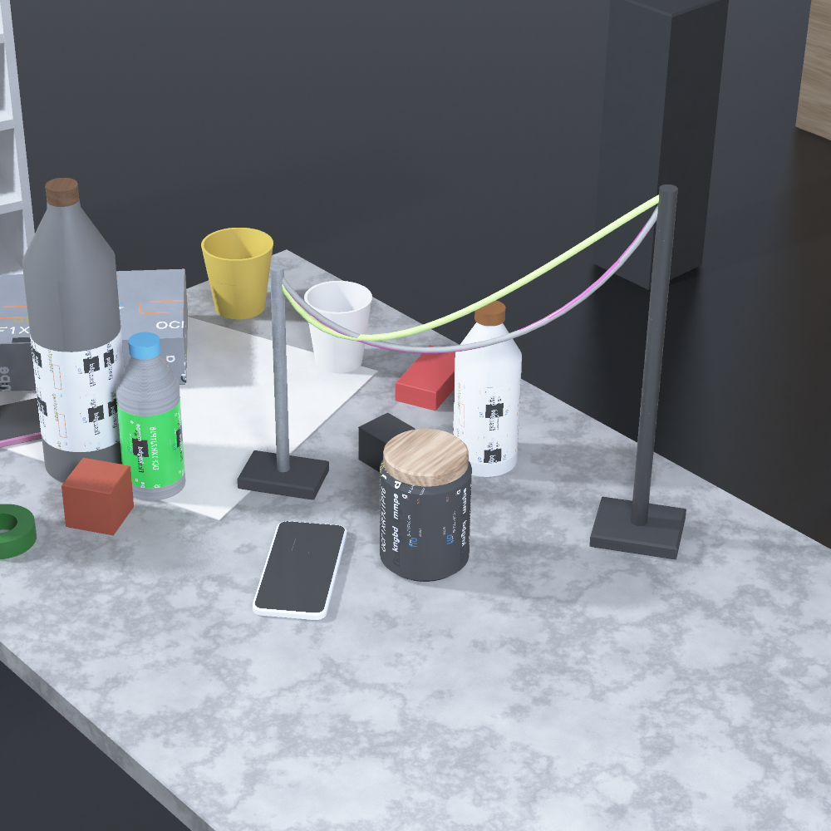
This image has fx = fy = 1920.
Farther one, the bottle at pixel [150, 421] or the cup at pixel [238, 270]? It's the cup.
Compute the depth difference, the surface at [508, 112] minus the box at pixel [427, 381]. Estimated 2.45 meters.
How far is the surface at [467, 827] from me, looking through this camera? It's roughly 1.53 meters from the lens.
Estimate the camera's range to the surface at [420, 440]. It's about 1.78 meters away.
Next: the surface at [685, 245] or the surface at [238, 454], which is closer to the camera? Pretty sure it's the surface at [238, 454].
